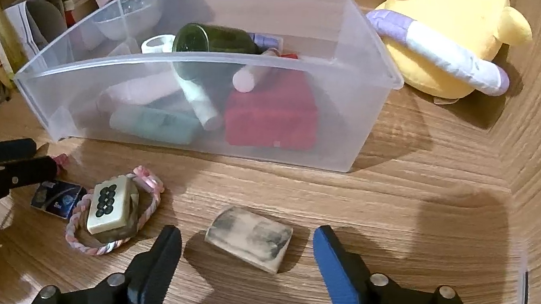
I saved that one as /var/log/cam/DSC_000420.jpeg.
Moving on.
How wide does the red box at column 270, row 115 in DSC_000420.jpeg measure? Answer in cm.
It's about 4.6 cm across.

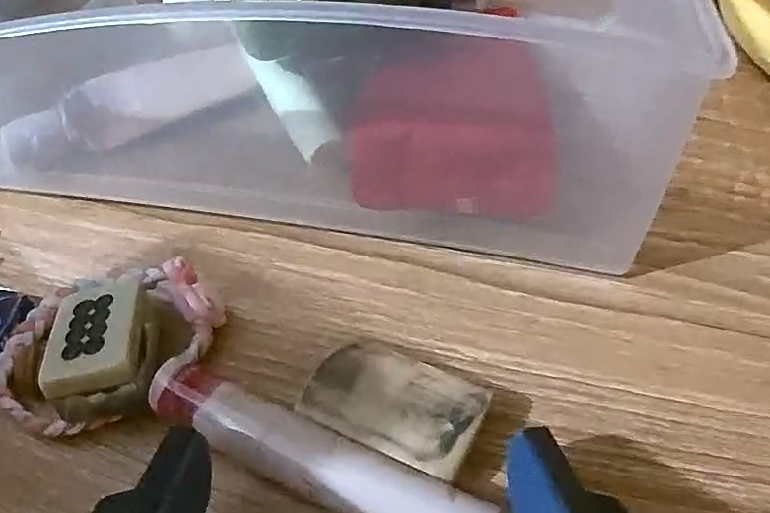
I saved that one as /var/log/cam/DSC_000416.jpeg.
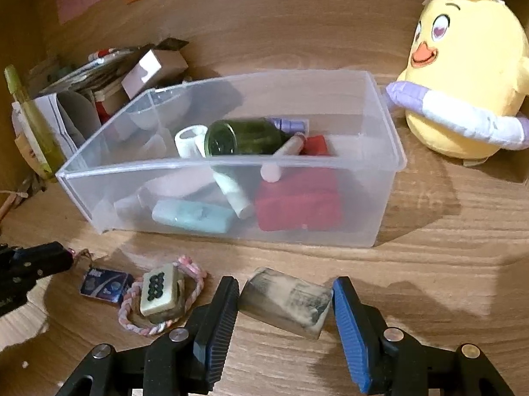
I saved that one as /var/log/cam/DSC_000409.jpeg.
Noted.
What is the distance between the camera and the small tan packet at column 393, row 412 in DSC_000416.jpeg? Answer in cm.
That's 13.1 cm.

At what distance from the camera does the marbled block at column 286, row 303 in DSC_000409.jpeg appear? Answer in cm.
The depth is 11.3 cm.

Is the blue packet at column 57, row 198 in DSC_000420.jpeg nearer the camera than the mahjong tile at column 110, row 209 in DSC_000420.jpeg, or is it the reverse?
The mahjong tile is nearer the lens.

